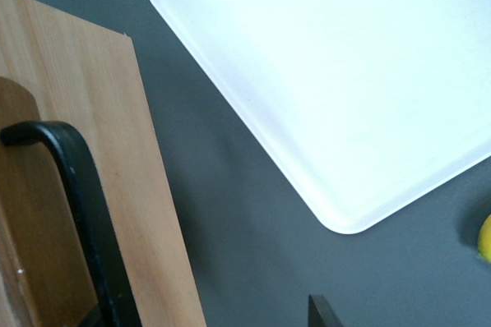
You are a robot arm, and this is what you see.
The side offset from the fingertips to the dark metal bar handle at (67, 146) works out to 5.0cm left.
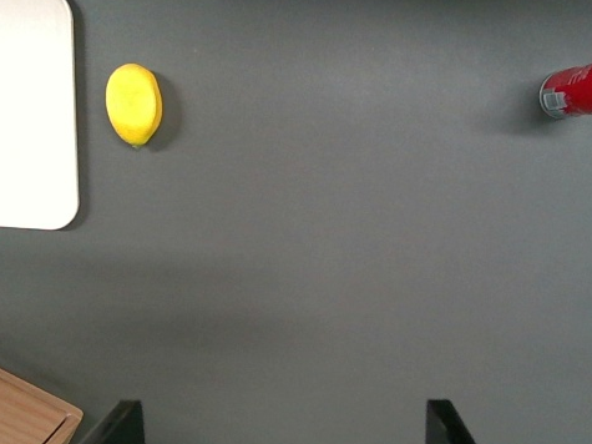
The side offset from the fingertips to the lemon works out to 18.0cm left.
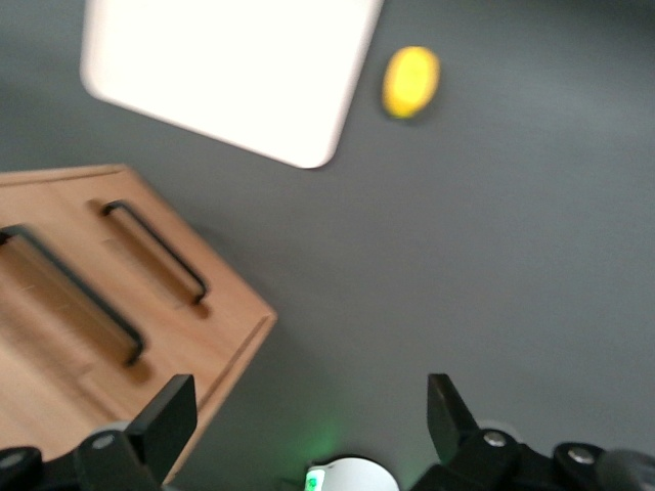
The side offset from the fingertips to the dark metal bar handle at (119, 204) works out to 25.9cm left.
